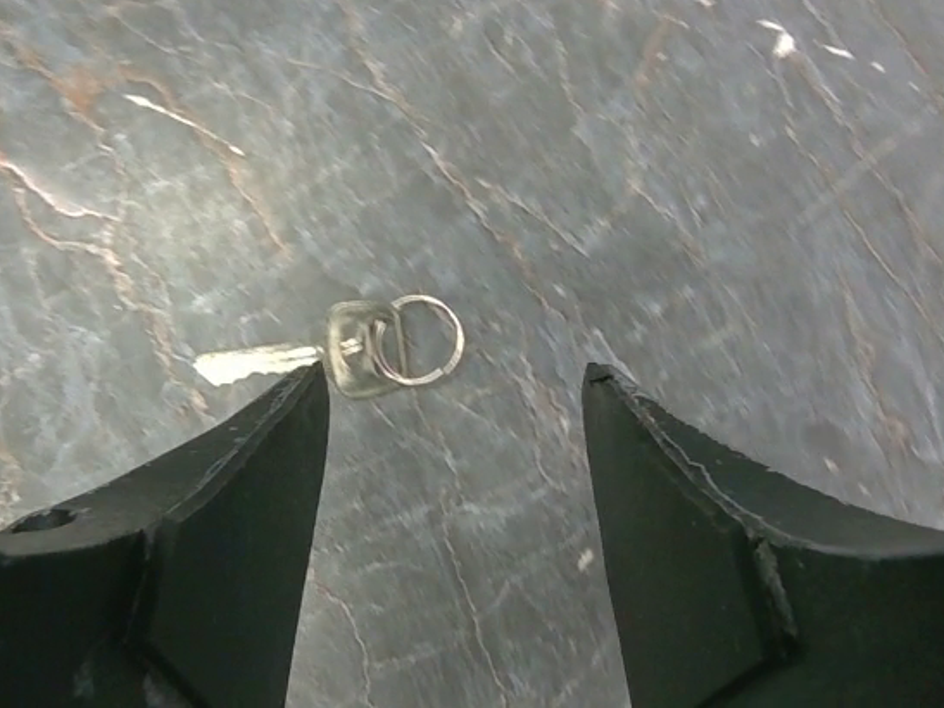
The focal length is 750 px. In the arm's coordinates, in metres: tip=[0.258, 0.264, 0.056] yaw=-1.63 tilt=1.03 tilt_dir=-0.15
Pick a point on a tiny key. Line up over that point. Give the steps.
Tiny key: at (361, 370)
Spot straight below the gripper: (430, 383)
Error right in the picture ≈ -0.018 m
Error up in the picture ≈ 0.003 m
Picture right, in the arm's axes = (cos(yaw), sin(yaw)) = (cos(-1.63), sin(-1.63)) = (-0.059, -0.998)
Picture up, in the arm's axes = (-sin(yaw), cos(yaw)) = (0.998, -0.059)
Move = error right · picture right + error up · picture up = -0.018 · (-0.059, -0.998) + 0.003 · (0.998, -0.059) = (0.004, 0.018) m
Goal = tip + move = (0.258, 0.264) + (0.004, 0.018) = (0.262, 0.282) m
Length of the move = √(0.004² + 0.018²) = 0.018 m
Lined up already (within 0.02 m)? 0.018 < 0.02, so yes
